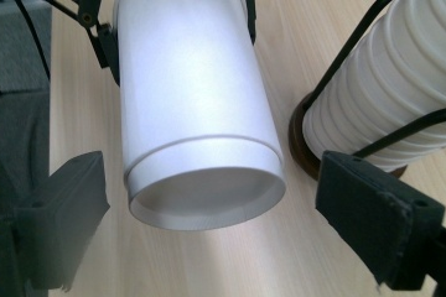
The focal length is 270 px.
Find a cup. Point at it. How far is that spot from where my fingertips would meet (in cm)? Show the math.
Where the fingertips would meet: at (207, 163), depth ≈ 11.2 cm
Cup: at (197, 124), depth ≈ 9.1 cm
Ahead = object depth - fingertip depth = 9.1 - 11.2 = -2.1 cm
Right of the fingertips ≈ -0.5 cm
Down from the fingertips ≈ -1.4 cm
Distance = √(ahead² + right² + down²) = √((-2.1)² + (-0.5)² + (-1.4)²) = 2.6 cm
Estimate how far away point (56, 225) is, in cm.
6.3
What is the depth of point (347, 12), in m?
0.316
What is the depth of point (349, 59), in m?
0.185
